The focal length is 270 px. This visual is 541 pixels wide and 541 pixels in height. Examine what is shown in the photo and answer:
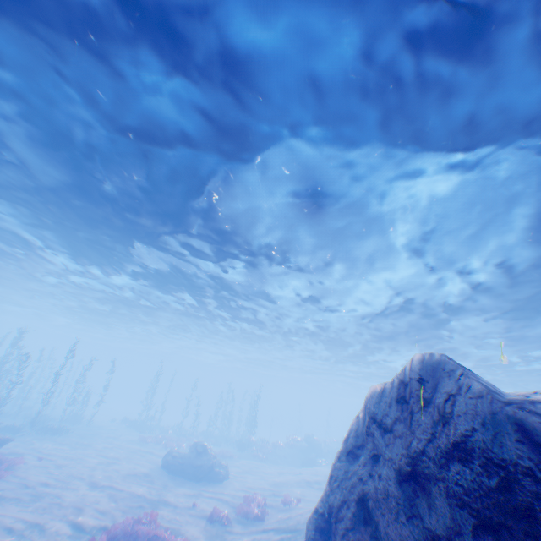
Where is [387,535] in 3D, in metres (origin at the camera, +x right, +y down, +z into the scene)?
(1.80, 4.08, 4.16)

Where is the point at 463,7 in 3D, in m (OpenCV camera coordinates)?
(3.60, -4.91, 5.04)

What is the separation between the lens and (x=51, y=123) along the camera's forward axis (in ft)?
30.4

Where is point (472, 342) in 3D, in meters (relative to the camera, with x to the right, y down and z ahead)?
(15.54, 5.55, 20.77)

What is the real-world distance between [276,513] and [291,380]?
184ft

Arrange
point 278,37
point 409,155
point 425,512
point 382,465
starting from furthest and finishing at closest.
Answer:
point 409,155, point 278,37, point 382,465, point 425,512

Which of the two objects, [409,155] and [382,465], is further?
[409,155]

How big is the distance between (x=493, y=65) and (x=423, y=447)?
760 cm

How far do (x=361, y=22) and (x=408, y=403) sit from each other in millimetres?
7537

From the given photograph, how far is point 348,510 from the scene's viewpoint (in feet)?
17.9

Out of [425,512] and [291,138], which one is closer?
[425,512]

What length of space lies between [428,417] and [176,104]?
31.2ft

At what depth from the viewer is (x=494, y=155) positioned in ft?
24.5

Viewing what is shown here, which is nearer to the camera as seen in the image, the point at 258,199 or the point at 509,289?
the point at 258,199

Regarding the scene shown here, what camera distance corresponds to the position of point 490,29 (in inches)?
206

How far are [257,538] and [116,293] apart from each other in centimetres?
2288

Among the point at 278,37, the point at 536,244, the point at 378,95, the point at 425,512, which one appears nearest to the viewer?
the point at 425,512

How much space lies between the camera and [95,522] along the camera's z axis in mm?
11328

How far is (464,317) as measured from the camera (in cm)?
1702

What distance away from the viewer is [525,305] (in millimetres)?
14352

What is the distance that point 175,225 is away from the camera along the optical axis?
13.6 metres

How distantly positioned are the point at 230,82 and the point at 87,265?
19.9 m

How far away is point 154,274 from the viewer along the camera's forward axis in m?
20.1
